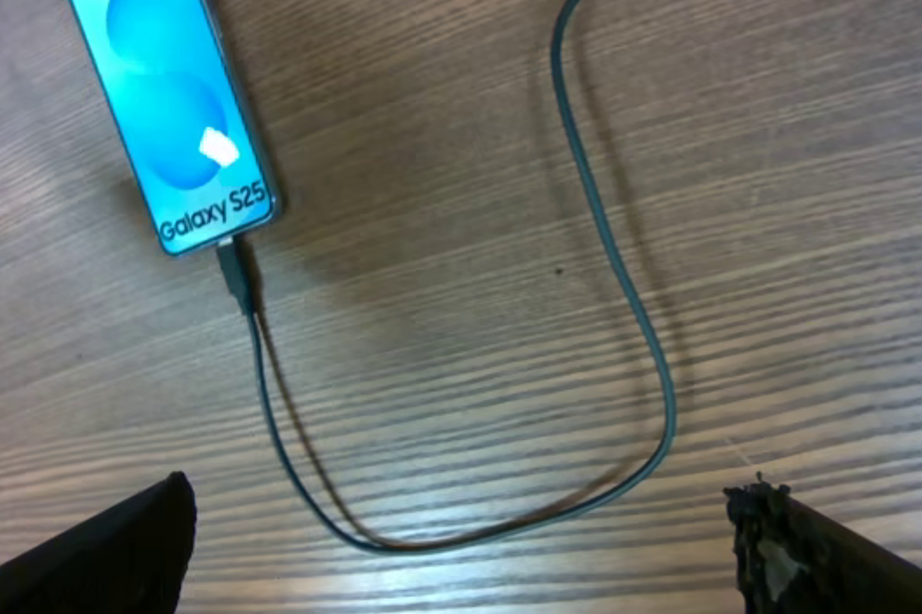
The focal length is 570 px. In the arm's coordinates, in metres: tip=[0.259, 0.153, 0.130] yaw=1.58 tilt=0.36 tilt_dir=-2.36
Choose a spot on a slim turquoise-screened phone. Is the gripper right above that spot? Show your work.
Slim turquoise-screened phone: at (152, 35)
Where the gripper would land: (557, 331)
Error right in the picture ≈ -0.182 m
Error up in the picture ≈ 0.125 m
Picture right, in the arm's axes = (cos(yaw), sin(yaw)) = (cos(1.58), sin(1.58)) = (-0.009, 1.000)
Picture up, in the arm's axes = (-sin(yaw), cos(yaw)) = (-1.000, -0.009)
Move = error right × picture right + error up × picture up = -0.182 × (-0.009, 1.000) + 0.125 × (-1.000, -0.009) = (-0.123, -0.183) m
Target = tip + move = (0.259, 0.153) + (-0.123, -0.183) = (0.136, -0.030) m
Length of the move = √((-0.123)² + (-0.183)²) = 0.220 m
Lined up (within 0.02 m)? 0.220 ≥ 0.02, so no
